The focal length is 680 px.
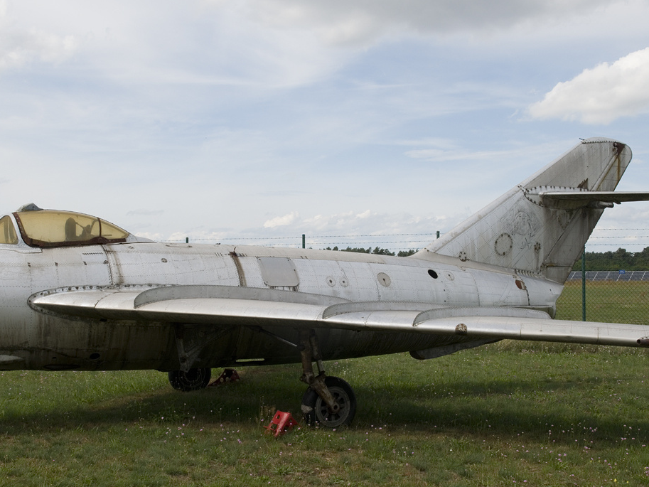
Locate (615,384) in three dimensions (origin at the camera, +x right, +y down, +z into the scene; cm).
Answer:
(511, 249, 1215)

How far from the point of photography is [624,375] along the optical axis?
42.6 feet

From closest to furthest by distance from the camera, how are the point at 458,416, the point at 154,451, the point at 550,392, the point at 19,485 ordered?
the point at 19,485, the point at 154,451, the point at 458,416, the point at 550,392

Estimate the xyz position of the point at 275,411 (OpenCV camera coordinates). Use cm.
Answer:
(-71, 244, 973)

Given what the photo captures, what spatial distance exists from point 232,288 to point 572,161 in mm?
6908

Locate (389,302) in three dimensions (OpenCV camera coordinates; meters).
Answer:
(0.95, 0.87, 10.04)

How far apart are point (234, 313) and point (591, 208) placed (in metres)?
7.74

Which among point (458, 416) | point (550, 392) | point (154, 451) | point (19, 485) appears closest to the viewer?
point (19, 485)

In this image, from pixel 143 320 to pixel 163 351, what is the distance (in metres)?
0.70

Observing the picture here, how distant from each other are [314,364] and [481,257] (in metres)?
4.13

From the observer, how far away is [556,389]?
1181cm

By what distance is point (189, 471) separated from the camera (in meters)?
6.85

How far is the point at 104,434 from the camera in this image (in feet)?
27.1

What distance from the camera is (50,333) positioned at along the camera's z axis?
27.2 ft

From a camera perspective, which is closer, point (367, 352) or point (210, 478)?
point (210, 478)

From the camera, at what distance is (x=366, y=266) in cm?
1091

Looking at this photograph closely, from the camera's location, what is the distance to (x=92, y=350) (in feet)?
28.5

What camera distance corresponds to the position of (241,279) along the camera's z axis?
9.65 m

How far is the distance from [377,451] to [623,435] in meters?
3.25

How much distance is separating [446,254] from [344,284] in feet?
8.73

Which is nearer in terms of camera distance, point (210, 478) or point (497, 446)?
point (210, 478)

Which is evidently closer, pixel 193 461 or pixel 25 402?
pixel 193 461

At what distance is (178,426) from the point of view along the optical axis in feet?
28.6
